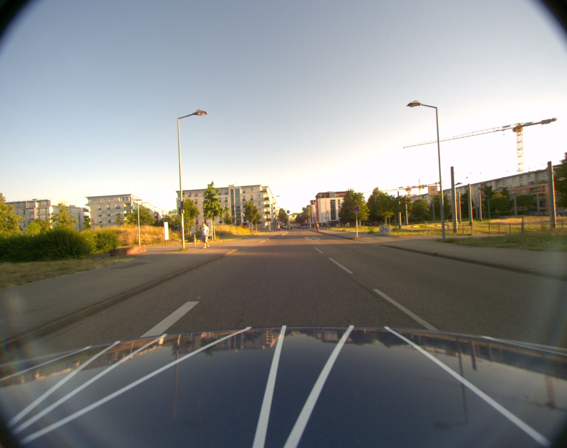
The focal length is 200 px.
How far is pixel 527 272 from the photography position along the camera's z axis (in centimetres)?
577

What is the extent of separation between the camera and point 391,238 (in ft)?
58.5

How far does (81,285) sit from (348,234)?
2445cm

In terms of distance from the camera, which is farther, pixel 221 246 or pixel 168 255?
pixel 221 246

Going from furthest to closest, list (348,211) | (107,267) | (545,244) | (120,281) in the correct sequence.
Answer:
(348,211), (545,244), (107,267), (120,281)

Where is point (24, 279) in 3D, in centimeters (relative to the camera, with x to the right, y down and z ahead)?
(-812, 166, 623)

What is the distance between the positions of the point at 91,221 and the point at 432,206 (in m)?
122

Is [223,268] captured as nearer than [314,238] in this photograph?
Yes

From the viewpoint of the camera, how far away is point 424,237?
1730 cm

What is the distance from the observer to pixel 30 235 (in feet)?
38.1

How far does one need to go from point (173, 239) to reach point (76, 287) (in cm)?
1824

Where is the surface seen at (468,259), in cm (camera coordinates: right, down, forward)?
(721, 132, 783)

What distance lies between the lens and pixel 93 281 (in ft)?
19.9

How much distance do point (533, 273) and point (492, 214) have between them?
334 feet

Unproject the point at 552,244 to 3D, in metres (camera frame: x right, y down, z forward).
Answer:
(13.65, 0.94, 10.16)

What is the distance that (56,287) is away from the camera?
18.1 ft

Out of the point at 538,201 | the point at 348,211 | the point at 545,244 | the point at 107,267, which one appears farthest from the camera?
the point at 538,201

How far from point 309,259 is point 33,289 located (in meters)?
8.96

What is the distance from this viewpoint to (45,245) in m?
10.2

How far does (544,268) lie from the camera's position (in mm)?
6062

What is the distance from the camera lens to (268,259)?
9.91 m

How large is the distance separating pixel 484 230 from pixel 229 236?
30605mm

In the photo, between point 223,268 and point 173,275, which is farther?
point 223,268
